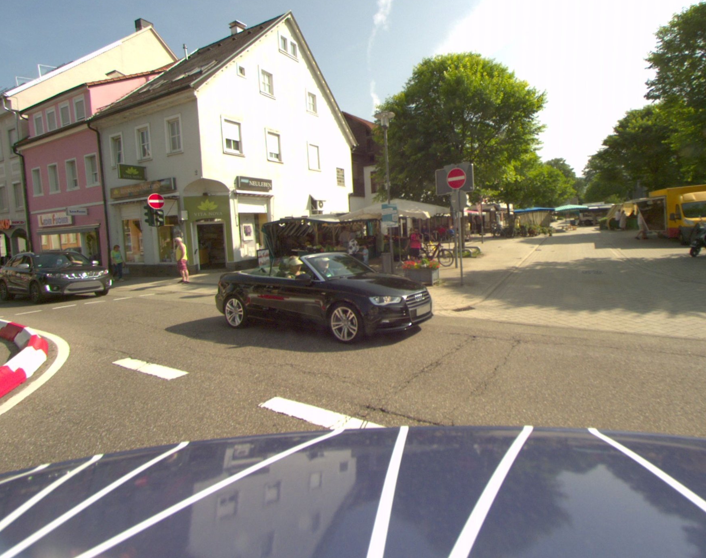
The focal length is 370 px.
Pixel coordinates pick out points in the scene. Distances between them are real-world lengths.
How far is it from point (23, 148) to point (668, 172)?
41.4m

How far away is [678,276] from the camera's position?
31.1 feet

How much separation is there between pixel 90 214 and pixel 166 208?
6555 mm

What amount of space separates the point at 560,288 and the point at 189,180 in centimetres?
1458

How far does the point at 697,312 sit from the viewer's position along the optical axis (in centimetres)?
639

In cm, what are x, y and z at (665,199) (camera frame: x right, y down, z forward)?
(1540, -381, 1562)

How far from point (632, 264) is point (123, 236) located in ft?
75.4

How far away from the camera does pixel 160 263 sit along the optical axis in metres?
18.0

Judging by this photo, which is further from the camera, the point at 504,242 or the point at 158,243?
the point at 504,242

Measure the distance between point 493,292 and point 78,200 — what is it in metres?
22.1

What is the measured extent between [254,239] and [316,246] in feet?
10.3

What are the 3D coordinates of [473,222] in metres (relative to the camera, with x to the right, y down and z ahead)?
(12.87, -5.91, 36.68)

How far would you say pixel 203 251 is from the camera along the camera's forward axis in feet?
60.6

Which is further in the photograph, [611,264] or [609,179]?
[609,179]

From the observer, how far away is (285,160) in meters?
19.4

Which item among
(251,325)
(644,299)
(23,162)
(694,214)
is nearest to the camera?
(251,325)

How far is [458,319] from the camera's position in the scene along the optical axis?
778 cm

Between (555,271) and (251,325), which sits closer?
(251,325)

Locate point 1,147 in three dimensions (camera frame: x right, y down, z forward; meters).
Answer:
(-22.30, -8.66, 26.65)

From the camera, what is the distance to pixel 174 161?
1637 cm

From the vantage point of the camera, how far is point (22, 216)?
25865 mm

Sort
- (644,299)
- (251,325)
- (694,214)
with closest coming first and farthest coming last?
1. (251,325)
2. (644,299)
3. (694,214)

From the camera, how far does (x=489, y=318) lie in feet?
24.8
